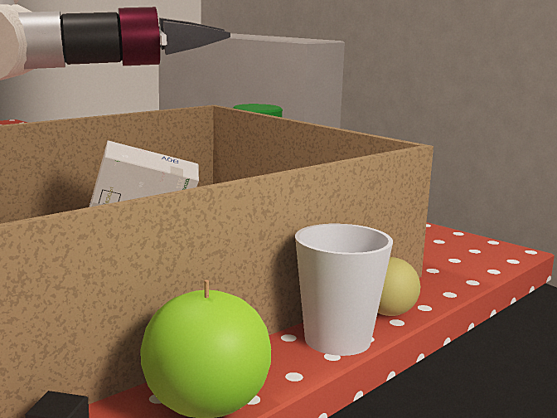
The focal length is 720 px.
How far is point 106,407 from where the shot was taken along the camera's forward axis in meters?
0.431

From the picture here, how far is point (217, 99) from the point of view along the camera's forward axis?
196.2 cm

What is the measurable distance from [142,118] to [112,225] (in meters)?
0.361

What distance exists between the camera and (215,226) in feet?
1.548

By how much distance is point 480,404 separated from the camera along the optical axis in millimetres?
2125

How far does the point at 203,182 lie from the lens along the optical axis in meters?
0.837

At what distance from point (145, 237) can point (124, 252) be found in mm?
16

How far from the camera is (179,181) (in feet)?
2.038

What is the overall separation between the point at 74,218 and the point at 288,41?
1430 mm

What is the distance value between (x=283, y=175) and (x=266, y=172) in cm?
27.0

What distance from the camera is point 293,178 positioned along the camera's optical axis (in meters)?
0.513

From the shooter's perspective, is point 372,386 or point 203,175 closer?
point 372,386

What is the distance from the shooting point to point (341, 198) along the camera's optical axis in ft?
1.823

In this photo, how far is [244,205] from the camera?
48.6 cm

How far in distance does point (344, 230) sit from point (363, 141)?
0.158 meters

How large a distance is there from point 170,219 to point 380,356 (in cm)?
18.4

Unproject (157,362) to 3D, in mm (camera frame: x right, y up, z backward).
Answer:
(-67, -85, -398)

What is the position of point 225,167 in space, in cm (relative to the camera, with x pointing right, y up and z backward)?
(-6.1, 4.7, -82.6)

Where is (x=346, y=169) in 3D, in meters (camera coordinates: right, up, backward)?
(0.051, 0.030, -0.551)
